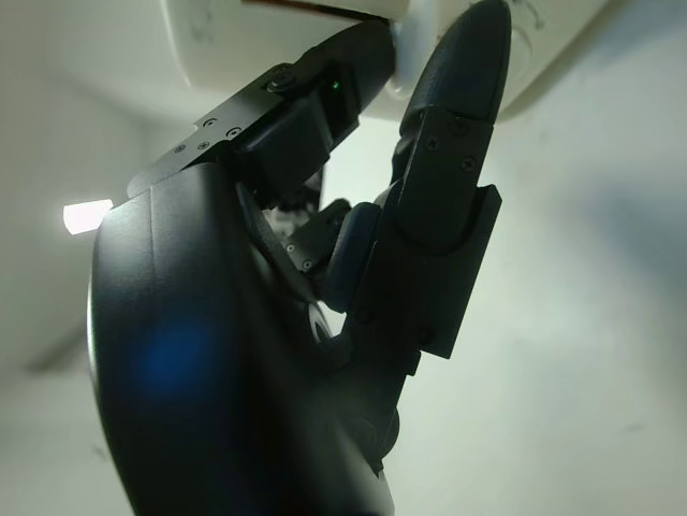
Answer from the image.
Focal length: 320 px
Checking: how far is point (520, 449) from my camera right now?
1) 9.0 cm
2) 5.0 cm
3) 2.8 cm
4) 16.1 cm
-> 4
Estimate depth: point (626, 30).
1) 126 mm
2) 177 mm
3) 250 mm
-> 1
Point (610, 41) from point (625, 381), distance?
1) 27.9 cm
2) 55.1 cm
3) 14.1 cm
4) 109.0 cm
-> 3
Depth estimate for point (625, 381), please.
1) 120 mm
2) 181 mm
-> 1
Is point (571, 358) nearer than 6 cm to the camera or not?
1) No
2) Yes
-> 1
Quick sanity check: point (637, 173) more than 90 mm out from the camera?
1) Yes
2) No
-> 1
